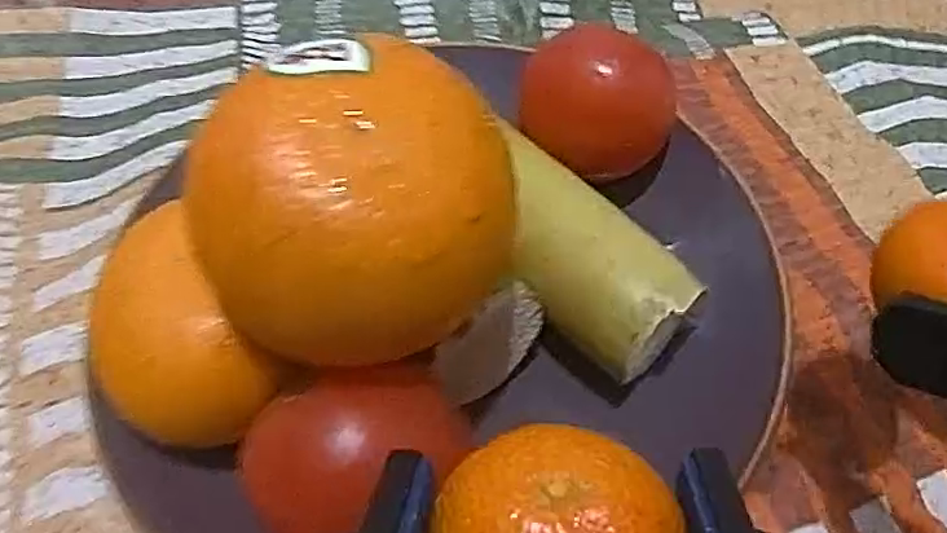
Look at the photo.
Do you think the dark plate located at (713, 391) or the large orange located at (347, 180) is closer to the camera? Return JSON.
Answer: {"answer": "large orange"}
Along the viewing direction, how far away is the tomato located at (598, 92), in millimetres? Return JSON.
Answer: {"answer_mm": 215}
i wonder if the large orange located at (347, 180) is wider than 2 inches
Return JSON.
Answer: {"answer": true}
